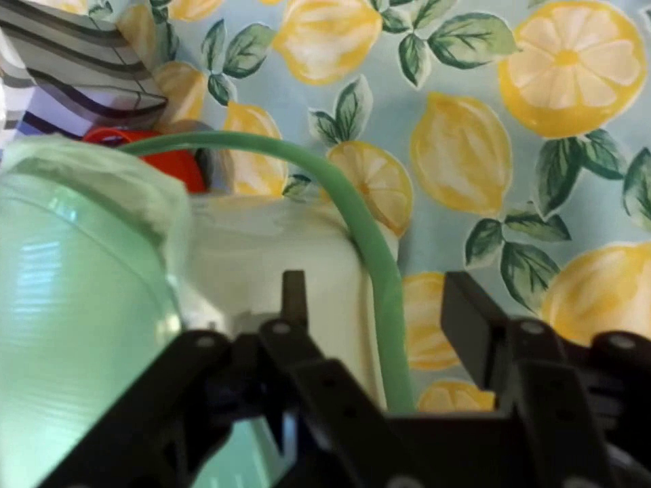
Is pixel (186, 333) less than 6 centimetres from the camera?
No.

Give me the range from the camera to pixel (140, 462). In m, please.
Its depth is about 0.081 metres.

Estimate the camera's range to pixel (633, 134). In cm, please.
It's about 28.8 centimetres away.

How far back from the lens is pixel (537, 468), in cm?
Approximately 7.7 centimetres.

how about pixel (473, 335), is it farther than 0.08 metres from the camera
Yes.

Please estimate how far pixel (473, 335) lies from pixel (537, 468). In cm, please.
Close to 7.0 centimetres.

